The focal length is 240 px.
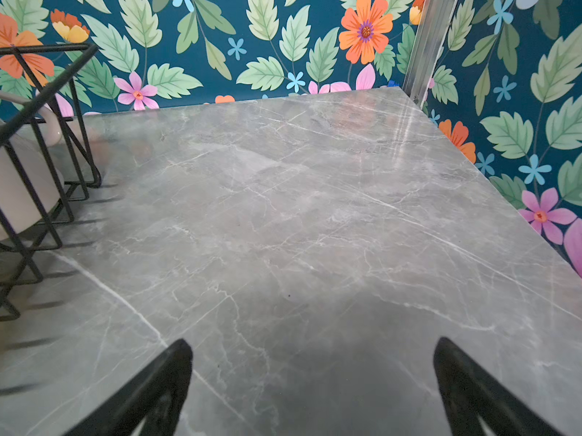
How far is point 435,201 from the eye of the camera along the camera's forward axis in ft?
0.783

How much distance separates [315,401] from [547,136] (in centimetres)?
33.6

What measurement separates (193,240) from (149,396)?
16.2cm

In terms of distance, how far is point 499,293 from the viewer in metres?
0.178

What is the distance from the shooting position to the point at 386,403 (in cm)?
14.4

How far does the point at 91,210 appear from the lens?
0.259 meters

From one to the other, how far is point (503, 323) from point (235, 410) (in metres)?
0.187

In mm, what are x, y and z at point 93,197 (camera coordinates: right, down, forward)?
(-202, -21, 270)

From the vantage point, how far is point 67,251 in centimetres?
22.9

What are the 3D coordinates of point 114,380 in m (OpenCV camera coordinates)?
(-0.109, 0.094, 0.165)

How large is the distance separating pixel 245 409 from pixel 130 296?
0.388 feet

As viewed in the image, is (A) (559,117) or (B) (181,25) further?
(B) (181,25)

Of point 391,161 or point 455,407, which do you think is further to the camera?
point 391,161

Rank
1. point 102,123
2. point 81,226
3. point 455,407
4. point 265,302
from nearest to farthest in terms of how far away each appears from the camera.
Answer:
point 455,407 → point 265,302 → point 81,226 → point 102,123

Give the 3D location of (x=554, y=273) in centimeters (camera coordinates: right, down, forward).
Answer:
(21.5, 4.3, 18.3)

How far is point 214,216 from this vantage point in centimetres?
24.4

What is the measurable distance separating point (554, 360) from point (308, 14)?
1.470 ft

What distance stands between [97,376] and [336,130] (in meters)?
0.320

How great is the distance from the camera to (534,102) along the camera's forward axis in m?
0.248

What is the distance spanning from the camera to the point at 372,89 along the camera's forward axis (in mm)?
398

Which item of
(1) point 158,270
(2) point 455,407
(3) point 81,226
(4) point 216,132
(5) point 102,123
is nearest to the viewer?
(2) point 455,407

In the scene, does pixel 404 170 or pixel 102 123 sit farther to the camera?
pixel 102 123

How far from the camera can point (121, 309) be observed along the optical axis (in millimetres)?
193
